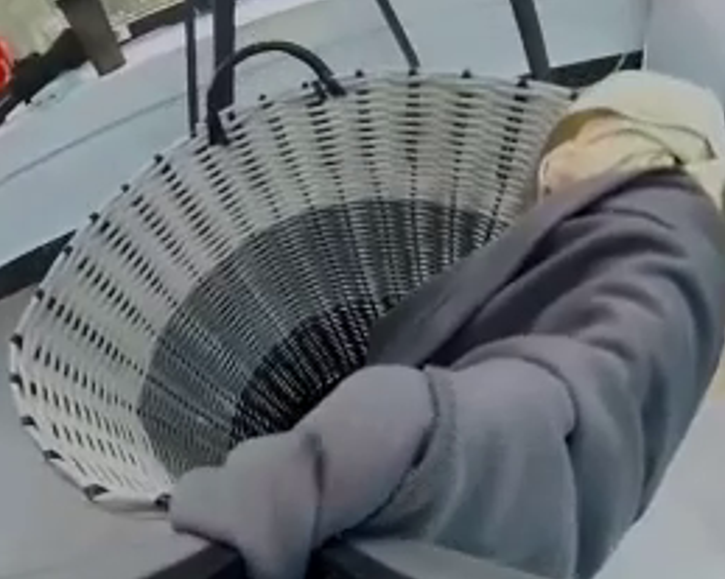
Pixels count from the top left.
Query: At which pixel can you see the grey garment, and how far away, in inches?
Result: (580, 367), 6 inches
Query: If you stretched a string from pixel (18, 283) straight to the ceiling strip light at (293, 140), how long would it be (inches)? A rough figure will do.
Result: ceiling strip light not visible
Query: Give the pixel coordinates of the basket.
Result: (242, 283)
